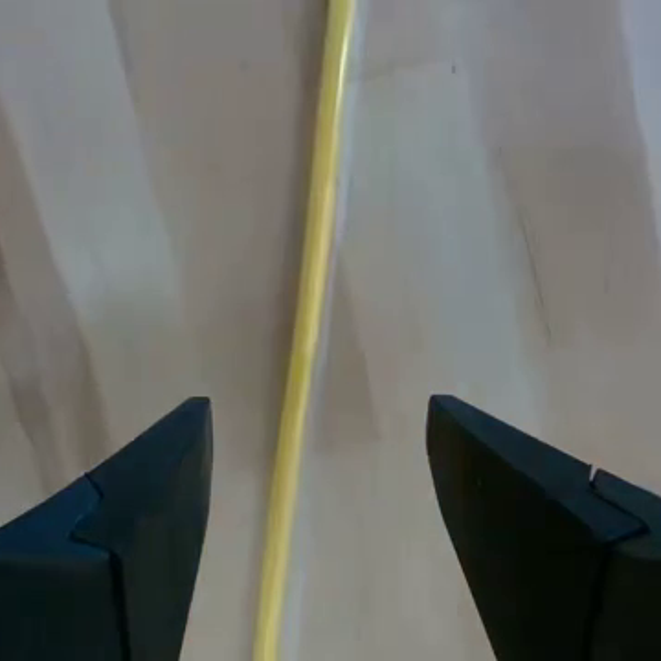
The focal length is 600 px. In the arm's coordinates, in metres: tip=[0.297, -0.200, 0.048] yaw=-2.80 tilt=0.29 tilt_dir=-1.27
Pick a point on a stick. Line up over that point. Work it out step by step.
Stick: at (311, 292)
Going straight down, the gripper lands at: (313, 381)
Gap right in the image ≈ -0.001 m
Gap up in the image ≈ 0.024 m
Image right, in the arm's axes = (cos(yaw), sin(yaw)) = (cos(-2.80), sin(-2.80)) = (-0.942, -0.335)
Image up, in the arm's axes = (-sin(yaw), cos(yaw)) = (0.335, -0.942)
Move = gap right × image right + gap up × image up = -0.001 × (-0.942, -0.335) + 0.024 × (0.335, -0.942) = (0.009, -0.022) m
New position = tip + move = (0.297, -0.200) + (0.009, -0.022) = (0.306, -0.222) m
Length of the move = √(0.009² + (-0.022)²) = 0.024 m
Lined up already (within 0.02 m)? 0.024 ≥ 0.02, so no
